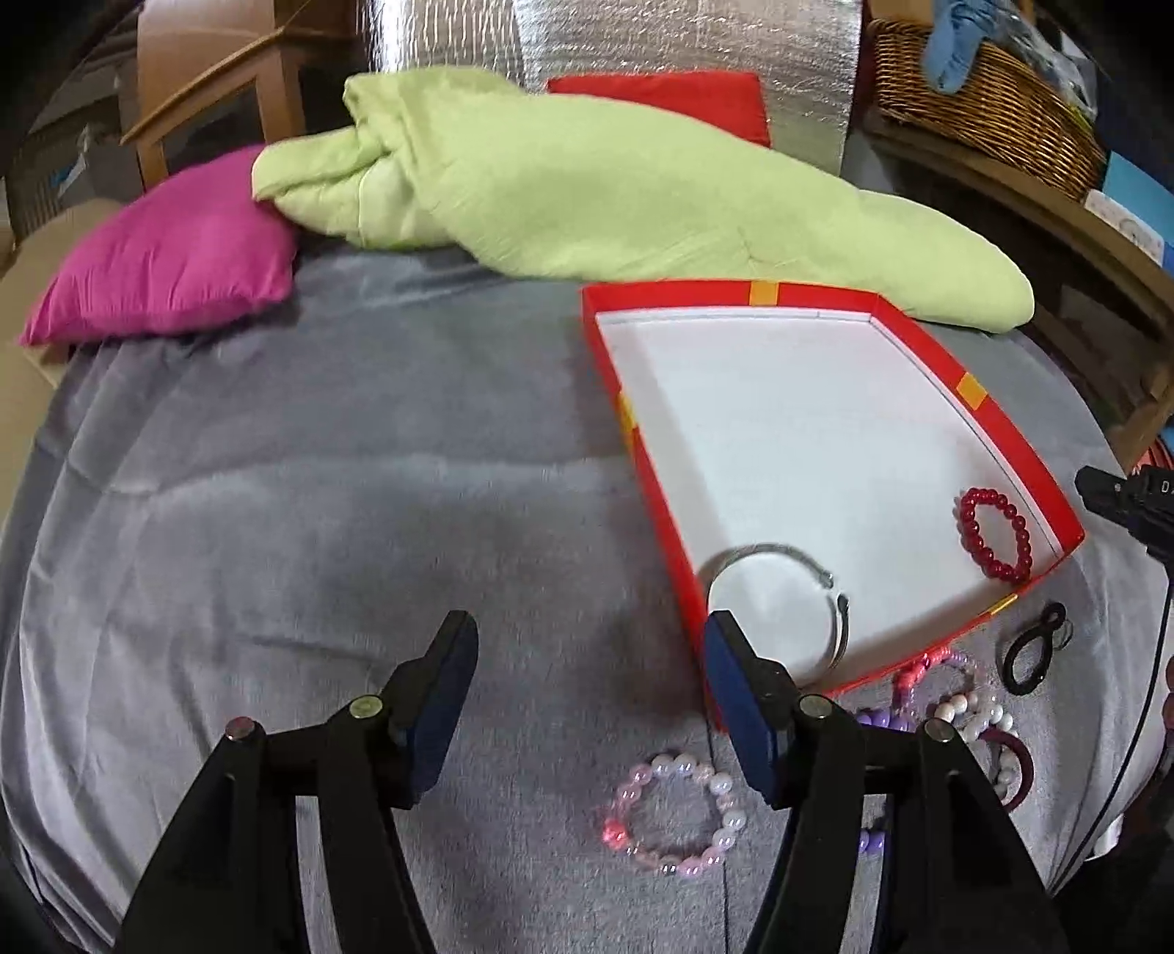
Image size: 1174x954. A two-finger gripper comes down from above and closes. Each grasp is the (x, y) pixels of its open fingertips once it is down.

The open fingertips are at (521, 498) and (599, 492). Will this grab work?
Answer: No

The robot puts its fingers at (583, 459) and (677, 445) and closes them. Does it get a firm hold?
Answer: Yes

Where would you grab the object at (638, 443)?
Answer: [[610, 471], [662, 462]]

